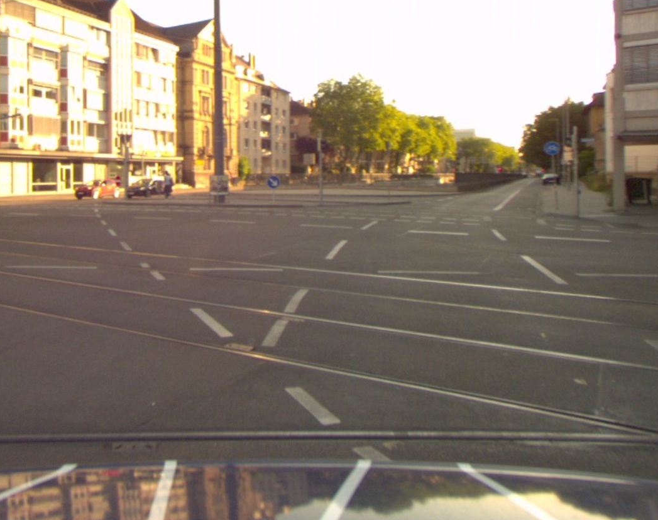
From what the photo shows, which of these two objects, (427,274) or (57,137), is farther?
(57,137)

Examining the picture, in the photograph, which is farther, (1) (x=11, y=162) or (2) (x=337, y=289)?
(1) (x=11, y=162)

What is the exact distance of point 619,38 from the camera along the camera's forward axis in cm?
2610

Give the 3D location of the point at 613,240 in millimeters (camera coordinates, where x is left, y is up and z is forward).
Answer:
(-6770, 659, 17345)

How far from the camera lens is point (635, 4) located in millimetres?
25760

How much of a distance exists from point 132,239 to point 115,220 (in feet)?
17.6

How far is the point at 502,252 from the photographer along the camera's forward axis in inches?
537

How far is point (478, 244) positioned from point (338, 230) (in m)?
3.69

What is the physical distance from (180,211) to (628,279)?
634 inches

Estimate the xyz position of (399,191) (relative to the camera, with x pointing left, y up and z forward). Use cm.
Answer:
(-435, 514, 4438)

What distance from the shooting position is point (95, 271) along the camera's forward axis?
9.30 metres

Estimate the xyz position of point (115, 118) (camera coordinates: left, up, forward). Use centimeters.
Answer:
(2068, 1338, 5085)

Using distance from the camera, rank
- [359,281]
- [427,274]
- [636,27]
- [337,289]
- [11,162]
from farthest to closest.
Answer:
[11,162] > [636,27] > [427,274] > [359,281] > [337,289]

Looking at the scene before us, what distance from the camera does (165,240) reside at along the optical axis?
45.4 feet

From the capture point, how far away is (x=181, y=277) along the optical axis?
9.07 m

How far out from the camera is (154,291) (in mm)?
8005

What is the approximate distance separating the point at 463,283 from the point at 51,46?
148 feet

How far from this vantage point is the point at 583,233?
63.9ft

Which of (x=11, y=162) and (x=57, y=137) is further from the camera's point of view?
(x=57, y=137)

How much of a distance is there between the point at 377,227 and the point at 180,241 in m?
6.84

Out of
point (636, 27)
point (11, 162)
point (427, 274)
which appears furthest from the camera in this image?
point (11, 162)

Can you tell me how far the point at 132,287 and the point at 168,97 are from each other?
5714 cm

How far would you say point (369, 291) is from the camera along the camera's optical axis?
28.5 feet
